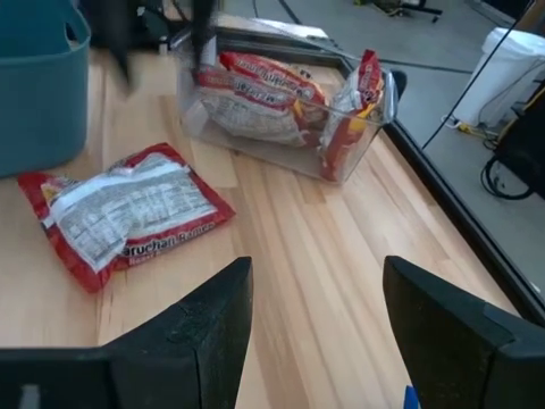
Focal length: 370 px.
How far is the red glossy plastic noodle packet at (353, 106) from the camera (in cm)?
42.8
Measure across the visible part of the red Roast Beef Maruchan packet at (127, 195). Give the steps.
Actual span ≈ 13.9 cm
Endpoints: (49, 238), (186, 164)
Apparent span = √((186 − 49)² + (238 − 164)²) = 156 px
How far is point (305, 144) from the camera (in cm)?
41.2
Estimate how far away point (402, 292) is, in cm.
9.3
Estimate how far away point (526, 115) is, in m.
2.039
